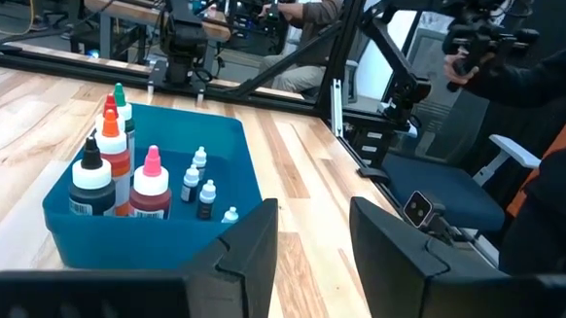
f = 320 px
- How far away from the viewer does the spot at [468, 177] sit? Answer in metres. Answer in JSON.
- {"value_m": 1.601}
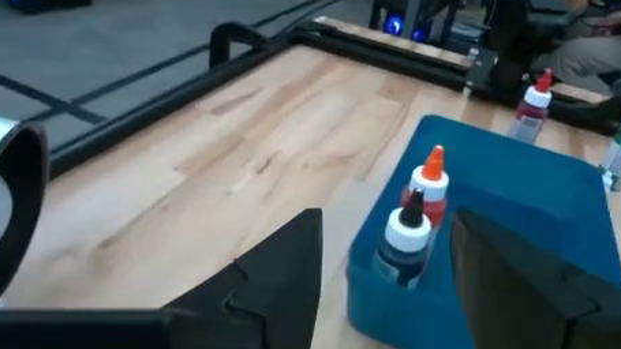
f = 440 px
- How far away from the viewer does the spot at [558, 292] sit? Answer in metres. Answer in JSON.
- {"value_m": 0.062}
